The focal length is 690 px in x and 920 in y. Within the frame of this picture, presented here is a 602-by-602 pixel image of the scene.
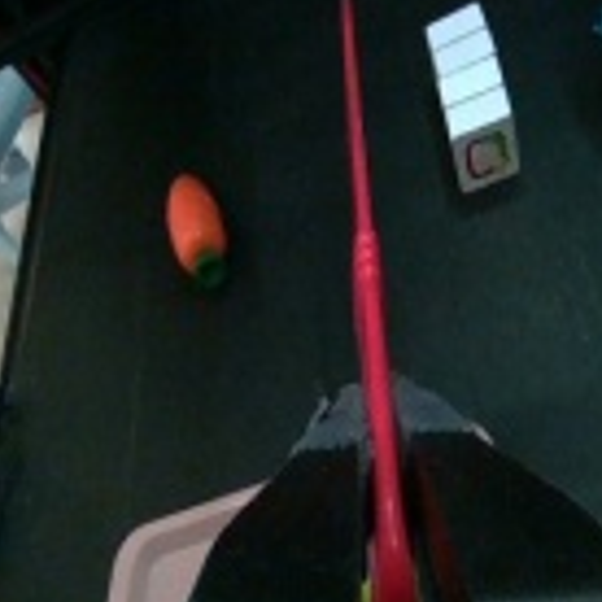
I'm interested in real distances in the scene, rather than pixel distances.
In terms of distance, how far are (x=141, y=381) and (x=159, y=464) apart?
0.180 ft

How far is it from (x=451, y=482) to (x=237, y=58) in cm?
53.2

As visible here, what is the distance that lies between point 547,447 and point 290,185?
0.238 metres

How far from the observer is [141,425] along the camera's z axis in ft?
1.457

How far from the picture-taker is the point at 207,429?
16.60 inches

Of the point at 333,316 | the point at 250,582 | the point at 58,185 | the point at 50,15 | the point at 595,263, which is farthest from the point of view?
the point at 50,15

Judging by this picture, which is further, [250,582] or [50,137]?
[50,137]

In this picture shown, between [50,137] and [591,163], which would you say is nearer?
[591,163]

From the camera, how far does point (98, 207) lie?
1.878 feet

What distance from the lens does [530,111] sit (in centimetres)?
44.2

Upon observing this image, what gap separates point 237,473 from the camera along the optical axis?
1.307 ft

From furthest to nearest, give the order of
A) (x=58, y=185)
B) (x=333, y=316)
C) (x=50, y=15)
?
(x=50, y=15) > (x=58, y=185) > (x=333, y=316)

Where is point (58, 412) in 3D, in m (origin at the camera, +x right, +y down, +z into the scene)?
(-0.166, 0.058, 0.480)

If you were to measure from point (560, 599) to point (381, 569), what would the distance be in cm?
3.4

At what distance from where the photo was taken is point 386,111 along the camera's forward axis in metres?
0.493

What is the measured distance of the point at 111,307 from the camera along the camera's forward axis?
0.509 meters

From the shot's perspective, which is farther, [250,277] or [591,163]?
[250,277]

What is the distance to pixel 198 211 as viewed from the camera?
0.475 m

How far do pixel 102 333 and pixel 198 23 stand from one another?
260 mm

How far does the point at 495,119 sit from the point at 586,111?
71 mm

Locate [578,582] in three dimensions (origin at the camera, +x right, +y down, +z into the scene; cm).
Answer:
(3.1, 2.4, 7.5)

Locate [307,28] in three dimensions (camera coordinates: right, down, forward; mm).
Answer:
(6, -169, 576)

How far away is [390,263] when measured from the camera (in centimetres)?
42.7
